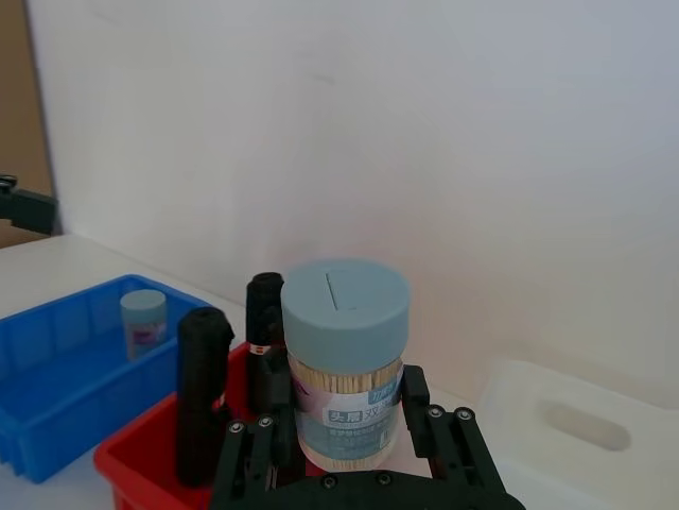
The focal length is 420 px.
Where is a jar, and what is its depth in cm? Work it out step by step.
Pixel: (345, 307)
Opposite edges: (291, 365), (401, 365)
Size in the image = 401 - 291 = 110 px
True size ~ 3.8 cm
Distance from the camera = focal length * true size / size in the image = 420 * 3.8 / 110 = 14.5 cm
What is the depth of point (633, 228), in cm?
38.3
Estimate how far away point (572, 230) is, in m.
0.409
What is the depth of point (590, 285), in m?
0.415
